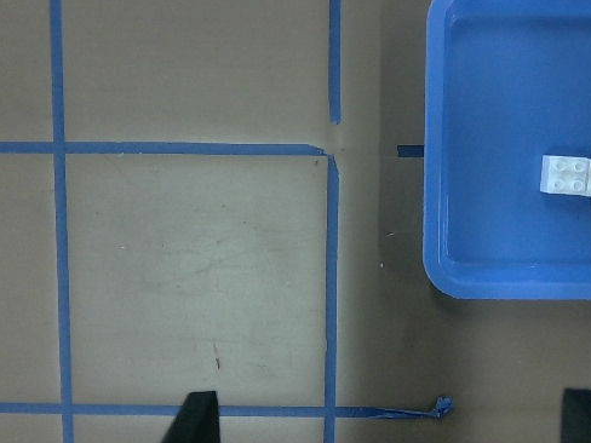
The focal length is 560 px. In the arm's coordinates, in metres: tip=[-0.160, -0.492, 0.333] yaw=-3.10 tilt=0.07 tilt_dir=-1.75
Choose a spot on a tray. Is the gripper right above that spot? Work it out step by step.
Tray: pixel (566, 65)
Where the gripper would land: (361, 240)
Offset right in the image ≈ 0.181 m
Offset up in the image ≈ 0.150 m
Image right, in the arm's axes = (cos(yaw), sin(yaw)) = (cos(-3.10), sin(-3.10)) = (-0.999, -0.042)
Image up, in the arm's axes = (-sin(yaw), cos(yaw)) = (0.042, -0.999)
Move = offset right × image right + offset up × image up = 0.181 × (-0.999, -0.042) + 0.150 × (0.042, -0.999) = (-0.175, -0.157) m
Target = tip + move = (-0.160, -0.492) + (-0.175, -0.157) = (-0.335, -0.649) m
Length of the move = √((-0.175)² + (-0.157)²) = 0.235 m
Lined up (within 0.02 m)? 0.235 ≥ 0.02, so no
